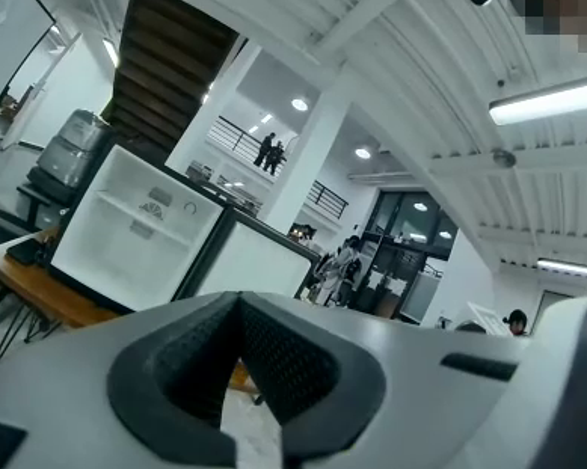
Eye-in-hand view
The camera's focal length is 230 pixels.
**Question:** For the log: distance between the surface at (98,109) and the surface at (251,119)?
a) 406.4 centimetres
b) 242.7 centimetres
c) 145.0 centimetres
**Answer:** b

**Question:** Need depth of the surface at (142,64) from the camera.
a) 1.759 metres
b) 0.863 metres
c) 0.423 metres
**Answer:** a

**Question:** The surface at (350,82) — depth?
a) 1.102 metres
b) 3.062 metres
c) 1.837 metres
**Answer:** c

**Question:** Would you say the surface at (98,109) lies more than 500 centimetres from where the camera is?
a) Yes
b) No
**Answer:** b

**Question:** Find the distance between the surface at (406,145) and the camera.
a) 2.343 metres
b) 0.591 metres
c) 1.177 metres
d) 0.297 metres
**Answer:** a

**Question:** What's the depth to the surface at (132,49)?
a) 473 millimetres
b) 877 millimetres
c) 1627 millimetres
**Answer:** c

